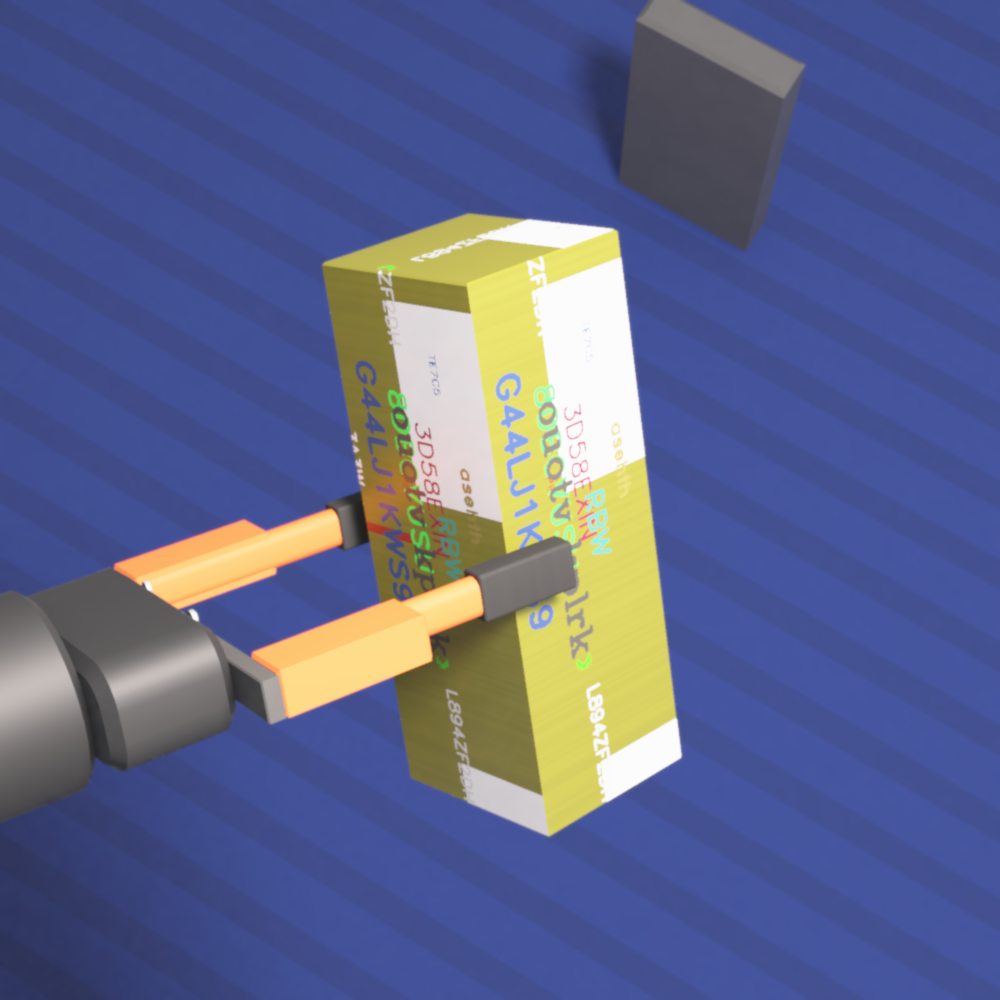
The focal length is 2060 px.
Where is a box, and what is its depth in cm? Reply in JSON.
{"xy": [497, 469], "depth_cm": 64.1}
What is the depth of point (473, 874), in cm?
157.6
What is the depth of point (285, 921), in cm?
156.7
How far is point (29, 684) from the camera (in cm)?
58.5
